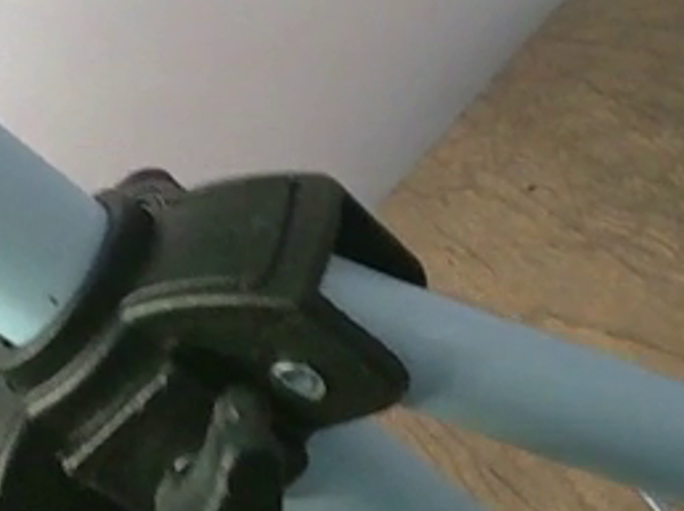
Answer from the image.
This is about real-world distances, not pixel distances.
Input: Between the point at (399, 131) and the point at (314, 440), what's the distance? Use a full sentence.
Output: The vector from the point at (399, 131) to the point at (314, 440) has a length of 0.650 m.
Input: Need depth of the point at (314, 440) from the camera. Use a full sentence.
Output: The point at (314, 440) is at a depth of 0.125 m.
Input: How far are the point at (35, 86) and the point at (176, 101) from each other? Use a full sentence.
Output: The distance separating the point at (35, 86) and the point at (176, 101) is roughly 0.095 m.
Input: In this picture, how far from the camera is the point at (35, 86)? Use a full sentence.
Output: The range from the camera to the point at (35, 86) is 0.663 m.
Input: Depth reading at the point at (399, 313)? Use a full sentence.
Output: The distance between the camera and the point at (399, 313) comes out to 0.108 m.
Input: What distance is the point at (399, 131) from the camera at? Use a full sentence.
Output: The distance between the lens and the point at (399, 131) is 0.763 m.
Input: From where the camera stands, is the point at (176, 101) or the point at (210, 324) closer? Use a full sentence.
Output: Measured from the camera, the closer of the point at (176, 101) and the point at (210, 324) is the point at (210, 324).
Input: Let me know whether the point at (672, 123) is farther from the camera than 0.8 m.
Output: Nope
